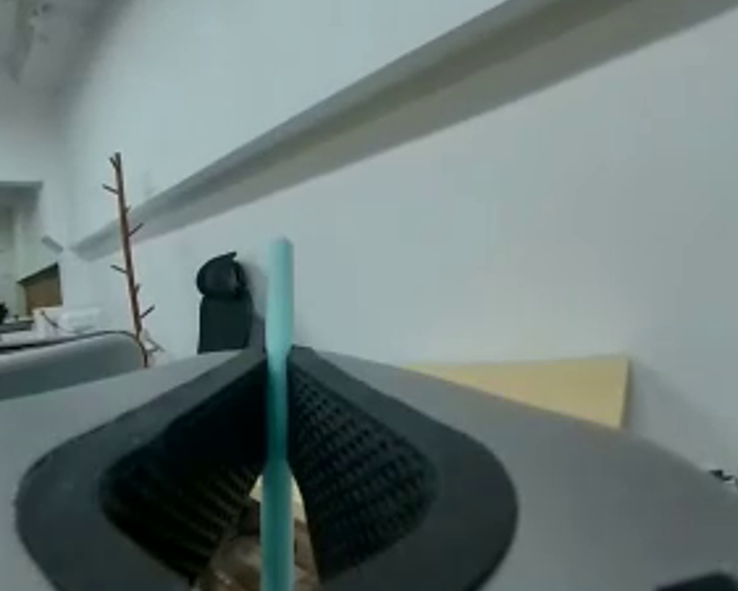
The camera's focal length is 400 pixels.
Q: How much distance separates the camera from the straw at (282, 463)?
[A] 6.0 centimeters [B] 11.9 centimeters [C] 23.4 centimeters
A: [B] 11.9 centimeters
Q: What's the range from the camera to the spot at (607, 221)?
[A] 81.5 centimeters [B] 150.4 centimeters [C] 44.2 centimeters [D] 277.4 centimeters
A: [A] 81.5 centimeters
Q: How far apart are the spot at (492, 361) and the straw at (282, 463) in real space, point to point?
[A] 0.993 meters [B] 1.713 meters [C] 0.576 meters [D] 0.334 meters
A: [A] 0.993 meters
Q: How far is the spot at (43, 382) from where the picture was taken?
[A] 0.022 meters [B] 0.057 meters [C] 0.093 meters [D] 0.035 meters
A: [C] 0.093 meters
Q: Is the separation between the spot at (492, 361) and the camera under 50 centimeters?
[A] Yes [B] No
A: [B] No
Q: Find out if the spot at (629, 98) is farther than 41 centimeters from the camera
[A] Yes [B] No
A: [A] Yes
